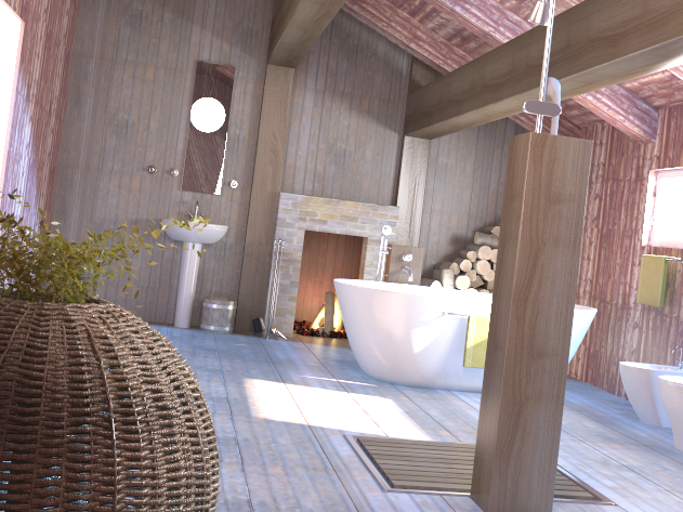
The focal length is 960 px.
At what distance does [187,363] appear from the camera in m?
6.65

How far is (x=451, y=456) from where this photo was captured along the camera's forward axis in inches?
181

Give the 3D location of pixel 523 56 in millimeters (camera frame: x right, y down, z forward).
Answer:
(1130, -1237, 5859)

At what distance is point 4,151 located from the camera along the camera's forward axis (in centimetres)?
645

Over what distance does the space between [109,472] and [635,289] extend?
18.9 feet

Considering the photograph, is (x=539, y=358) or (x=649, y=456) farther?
(x=649, y=456)

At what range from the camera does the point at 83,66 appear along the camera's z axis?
8648mm

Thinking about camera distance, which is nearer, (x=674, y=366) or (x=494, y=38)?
(x=674, y=366)

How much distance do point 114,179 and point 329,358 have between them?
8.80ft

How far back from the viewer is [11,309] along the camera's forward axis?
2302mm

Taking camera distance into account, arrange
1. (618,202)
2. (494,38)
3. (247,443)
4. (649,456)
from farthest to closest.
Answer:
(618,202), (494,38), (649,456), (247,443)

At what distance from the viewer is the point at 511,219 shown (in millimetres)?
3772

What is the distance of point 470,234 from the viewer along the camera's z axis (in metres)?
9.28

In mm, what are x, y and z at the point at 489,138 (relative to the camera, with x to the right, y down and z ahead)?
(1449, -1152, 9270)

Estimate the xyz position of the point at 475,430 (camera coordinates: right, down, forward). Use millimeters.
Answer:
(748, 967, 5367)

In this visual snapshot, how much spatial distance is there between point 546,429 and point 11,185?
4448mm

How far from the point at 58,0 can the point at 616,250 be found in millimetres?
4853

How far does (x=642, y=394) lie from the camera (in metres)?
6.09

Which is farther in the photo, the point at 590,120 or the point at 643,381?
the point at 590,120

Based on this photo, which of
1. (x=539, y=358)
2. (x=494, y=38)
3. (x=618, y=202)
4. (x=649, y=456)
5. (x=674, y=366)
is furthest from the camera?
(x=618, y=202)

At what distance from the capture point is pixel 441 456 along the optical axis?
458 cm

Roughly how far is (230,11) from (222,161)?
1395 millimetres

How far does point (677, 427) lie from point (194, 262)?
464 centimetres
